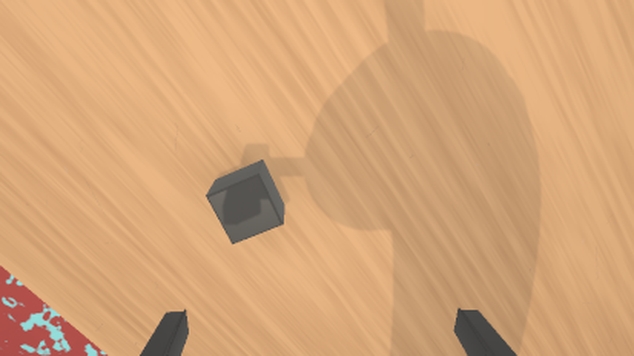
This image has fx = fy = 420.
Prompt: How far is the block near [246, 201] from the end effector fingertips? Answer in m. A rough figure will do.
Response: 0.09 metres

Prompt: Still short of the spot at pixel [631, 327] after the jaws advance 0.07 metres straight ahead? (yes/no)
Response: yes

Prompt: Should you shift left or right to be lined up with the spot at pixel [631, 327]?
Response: right

